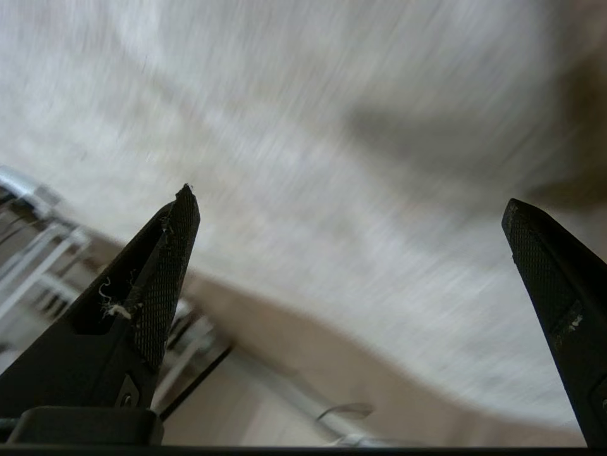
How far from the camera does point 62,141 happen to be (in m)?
0.48

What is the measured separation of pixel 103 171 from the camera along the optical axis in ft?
1.61

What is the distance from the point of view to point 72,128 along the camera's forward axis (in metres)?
0.41

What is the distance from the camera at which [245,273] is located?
497 millimetres

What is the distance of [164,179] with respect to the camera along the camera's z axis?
381 millimetres

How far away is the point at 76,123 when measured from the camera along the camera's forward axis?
0.39 m

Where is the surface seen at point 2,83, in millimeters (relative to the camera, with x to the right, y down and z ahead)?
(-296, -142, 416)

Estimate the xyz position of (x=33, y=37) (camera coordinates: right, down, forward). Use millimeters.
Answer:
(-181, -128, 283)

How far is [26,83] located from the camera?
0.37m

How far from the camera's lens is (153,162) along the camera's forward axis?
36.1 cm

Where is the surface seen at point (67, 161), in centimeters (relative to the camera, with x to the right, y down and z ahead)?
(-31.3, -8.8, 55.6)

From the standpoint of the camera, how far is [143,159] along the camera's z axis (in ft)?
1.21
